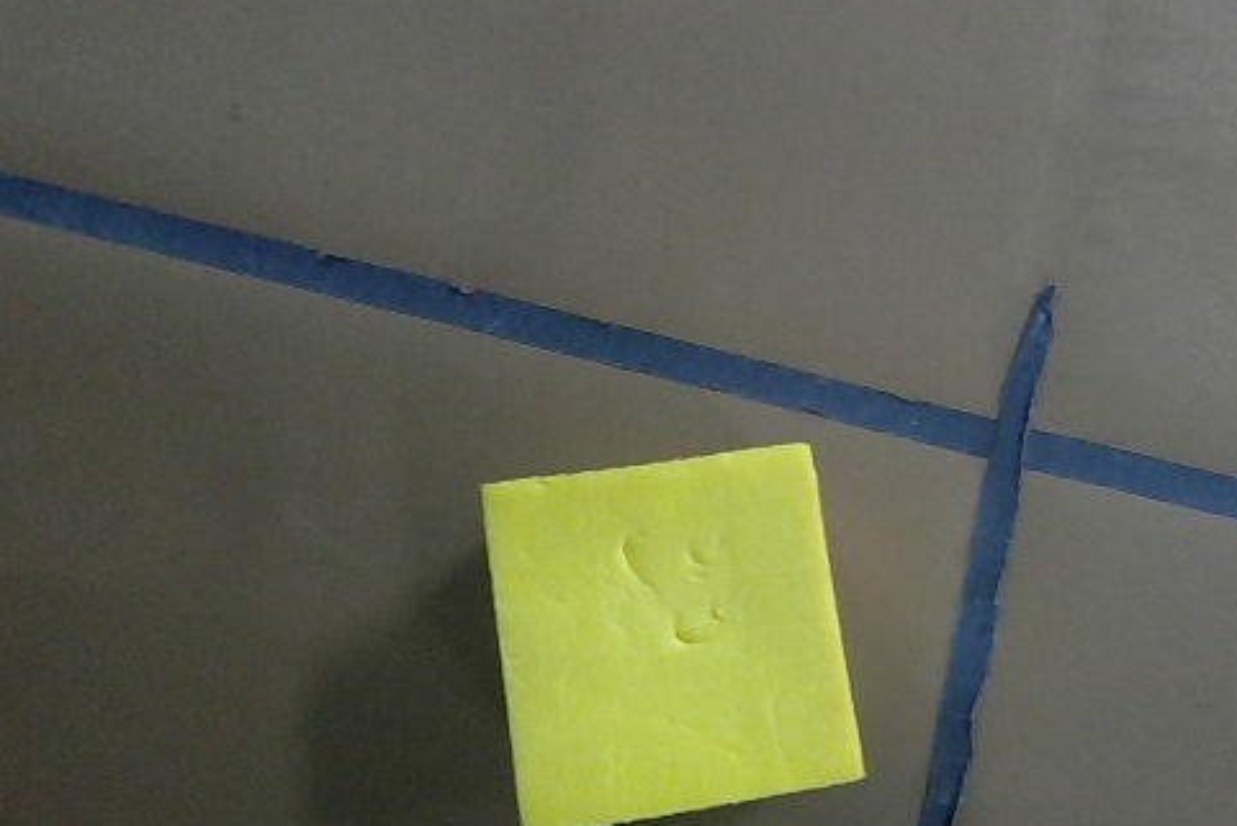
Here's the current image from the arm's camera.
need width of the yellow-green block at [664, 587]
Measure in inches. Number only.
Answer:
2
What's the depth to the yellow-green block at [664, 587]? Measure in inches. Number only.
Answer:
8
